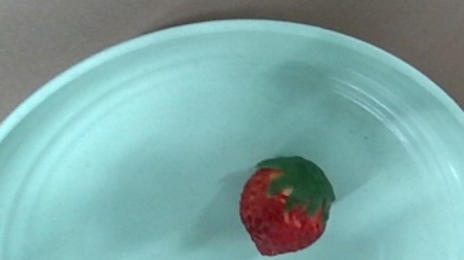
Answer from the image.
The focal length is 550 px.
Would the red strawberry at pixel (x=286, y=196) turn out too wide for fingers spreading to 0.64 inches? (Y/N) -> Y
Which direction, right or left, gets the red strawberry at pixel (x=286, y=196) over to the pale mint-green round plate at pixel (x=104, y=186)? -> Left
